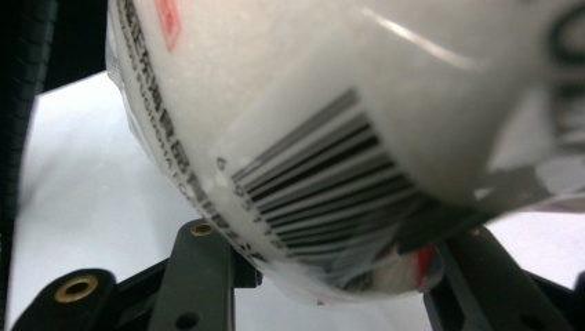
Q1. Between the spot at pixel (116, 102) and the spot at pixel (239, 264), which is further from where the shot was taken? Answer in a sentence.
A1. The spot at pixel (116, 102) is deeper.

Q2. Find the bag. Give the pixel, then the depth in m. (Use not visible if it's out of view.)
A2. (311, 104), 0.037 m

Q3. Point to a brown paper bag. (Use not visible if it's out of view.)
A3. not visible

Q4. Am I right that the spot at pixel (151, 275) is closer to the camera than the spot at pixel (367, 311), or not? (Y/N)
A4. Y

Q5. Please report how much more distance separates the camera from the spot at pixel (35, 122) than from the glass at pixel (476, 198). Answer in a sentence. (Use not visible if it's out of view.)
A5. not visible

